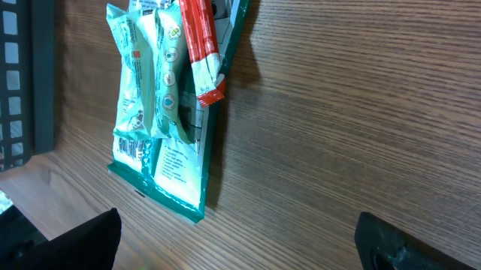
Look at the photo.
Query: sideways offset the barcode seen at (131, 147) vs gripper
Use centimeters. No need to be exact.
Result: Left: 12 centimetres
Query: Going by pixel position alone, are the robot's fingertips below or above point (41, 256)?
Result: Above
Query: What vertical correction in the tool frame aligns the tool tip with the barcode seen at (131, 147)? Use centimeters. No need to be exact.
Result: Down: 5 centimetres
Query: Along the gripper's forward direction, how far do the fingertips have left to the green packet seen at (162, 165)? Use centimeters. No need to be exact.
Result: ~14 centimetres
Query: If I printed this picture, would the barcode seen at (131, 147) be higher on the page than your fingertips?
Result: Yes
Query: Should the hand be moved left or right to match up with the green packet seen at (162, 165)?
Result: Left
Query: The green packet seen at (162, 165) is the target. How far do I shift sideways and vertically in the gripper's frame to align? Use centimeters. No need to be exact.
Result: Left: 8 centimetres / down: 6 centimetres
